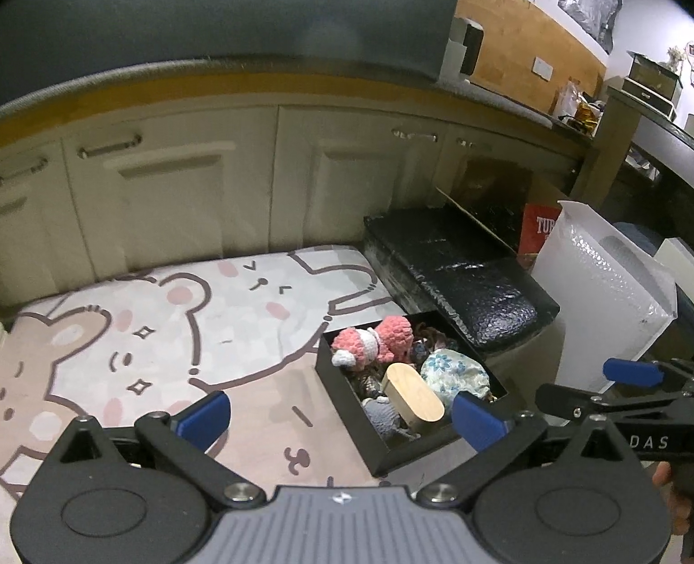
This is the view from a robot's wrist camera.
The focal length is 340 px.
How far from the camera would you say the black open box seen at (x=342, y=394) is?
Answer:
Roughly 384 mm from the viewpoint.
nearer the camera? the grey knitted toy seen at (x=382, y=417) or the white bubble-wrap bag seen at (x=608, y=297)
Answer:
It's the grey knitted toy.
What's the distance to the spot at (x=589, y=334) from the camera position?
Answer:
That's 523 mm.
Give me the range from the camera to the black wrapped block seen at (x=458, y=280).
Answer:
Its depth is about 548 mm.
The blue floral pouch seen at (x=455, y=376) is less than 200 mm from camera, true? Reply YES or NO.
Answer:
NO
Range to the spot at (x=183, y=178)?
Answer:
The spot at (x=183, y=178) sits about 485 mm away.
